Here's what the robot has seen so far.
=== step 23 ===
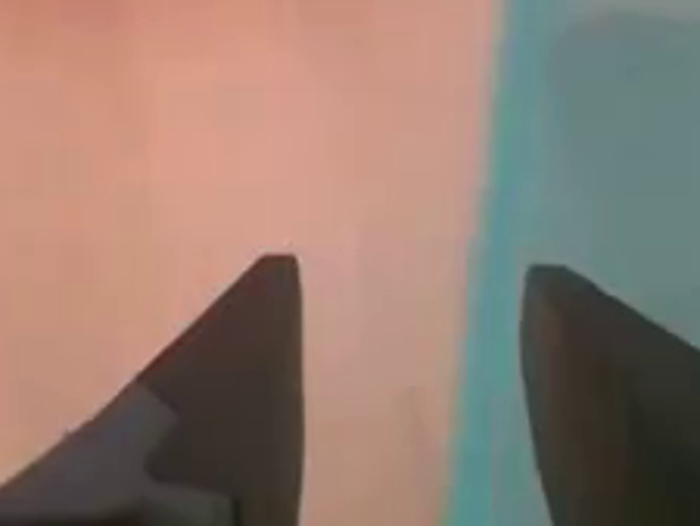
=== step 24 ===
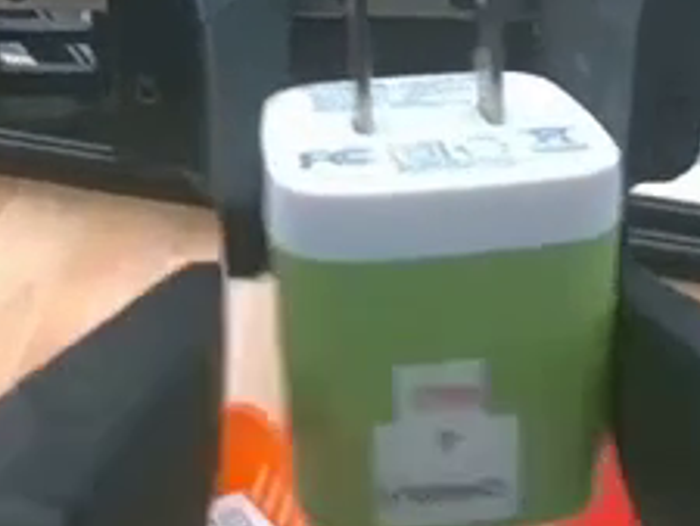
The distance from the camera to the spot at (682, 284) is 61.3 centimeters.
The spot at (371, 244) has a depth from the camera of 8.7 centimeters.
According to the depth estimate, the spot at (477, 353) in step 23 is 22.2 centimeters from the camera.
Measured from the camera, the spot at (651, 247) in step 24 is 61.3 centimeters away.
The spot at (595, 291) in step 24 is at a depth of 9.2 centimeters.
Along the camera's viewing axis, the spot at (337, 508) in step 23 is 21.6 centimeters out.
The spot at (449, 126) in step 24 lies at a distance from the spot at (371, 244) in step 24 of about 1.5 centimeters.
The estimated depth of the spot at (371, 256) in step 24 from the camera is 8.7 centimeters.
